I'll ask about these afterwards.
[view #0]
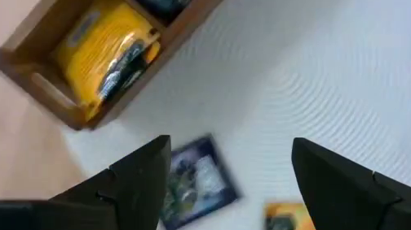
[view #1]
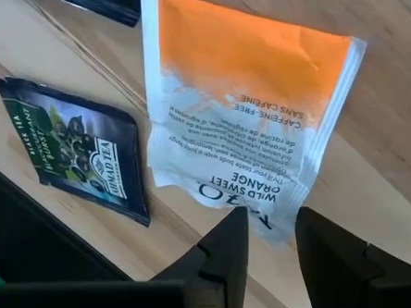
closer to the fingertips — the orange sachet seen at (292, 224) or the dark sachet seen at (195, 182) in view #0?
The dark sachet
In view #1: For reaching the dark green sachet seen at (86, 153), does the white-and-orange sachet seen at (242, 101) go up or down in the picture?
Down
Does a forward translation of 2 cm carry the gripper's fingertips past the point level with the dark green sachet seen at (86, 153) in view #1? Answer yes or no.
No
